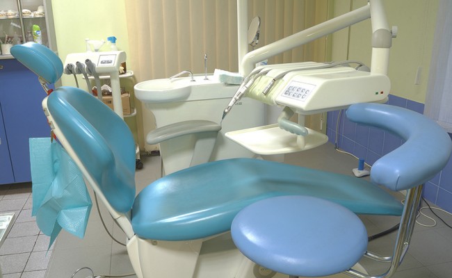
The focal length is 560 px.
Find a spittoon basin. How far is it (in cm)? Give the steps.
Position in the image: (180, 89)
Opposite edges: (135, 92), (237, 86)
Size in the image = √((237 - 135)² + (92 - 86)²) = 102 px
Actual size ≈ 54.2 cm
Distance = focal length · actual size / size in the image = 560 · 54.2 / 102 = 297.6 cm
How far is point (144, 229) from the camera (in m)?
2.257
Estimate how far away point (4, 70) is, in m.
3.760
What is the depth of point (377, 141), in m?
4.094
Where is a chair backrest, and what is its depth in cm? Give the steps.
Position in the image: (87, 130)
Opposite edges: (28, 42), (132, 203)
Size in the image = √((132 - 28)² + (203 - 42)²) = 192 px
Actual size ≈ 74.3 cm
Distance = focal length · actual size / size in the image = 560 · 74.3 / 192 = 216.7 cm
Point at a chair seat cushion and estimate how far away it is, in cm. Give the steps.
Position in the image: (240, 190)
Opposite edges: (133, 206), (394, 198)
Size in the image = √((394 - 133)² + (206 - 198)²) = 261 px
Actual size ≈ 112.8 cm
Distance = focal length · actual size / size in the image = 560 · 112.8 / 261 = 242.0 cm
